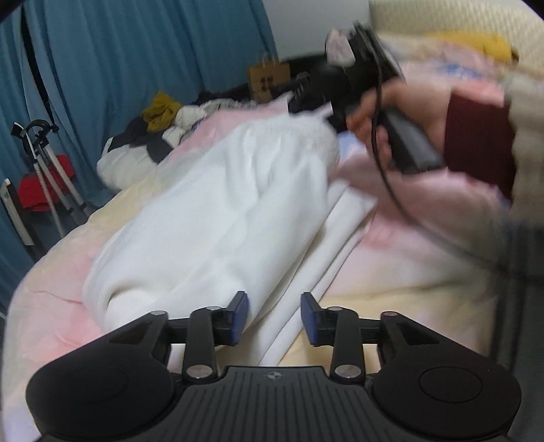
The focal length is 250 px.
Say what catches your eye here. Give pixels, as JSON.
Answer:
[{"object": "bed", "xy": [408, 272]}]

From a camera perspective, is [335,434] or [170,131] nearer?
[335,434]

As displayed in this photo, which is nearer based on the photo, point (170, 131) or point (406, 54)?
point (406, 54)

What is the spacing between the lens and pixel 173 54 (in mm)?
1281

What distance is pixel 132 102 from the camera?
1.25 metres

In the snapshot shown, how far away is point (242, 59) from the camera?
159.9 cm

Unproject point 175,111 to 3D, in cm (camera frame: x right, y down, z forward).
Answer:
(-49.8, -63.7, 108.5)

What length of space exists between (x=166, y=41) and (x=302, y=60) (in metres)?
0.97

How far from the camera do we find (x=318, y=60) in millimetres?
1415

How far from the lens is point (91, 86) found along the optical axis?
1.02 m

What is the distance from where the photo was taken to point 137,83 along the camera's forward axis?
1.22 metres

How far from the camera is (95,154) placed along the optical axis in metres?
1.20

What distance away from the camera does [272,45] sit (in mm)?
1694

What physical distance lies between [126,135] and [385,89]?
1.42m

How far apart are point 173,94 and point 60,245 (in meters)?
1.42

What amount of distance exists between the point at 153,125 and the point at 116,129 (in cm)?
42.5

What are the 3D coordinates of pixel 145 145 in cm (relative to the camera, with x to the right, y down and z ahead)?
(-65.5, -47.0, 109.6)

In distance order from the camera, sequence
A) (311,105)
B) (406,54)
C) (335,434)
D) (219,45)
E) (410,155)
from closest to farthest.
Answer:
(335,434) → (410,155) → (311,105) → (406,54) → (219,45)
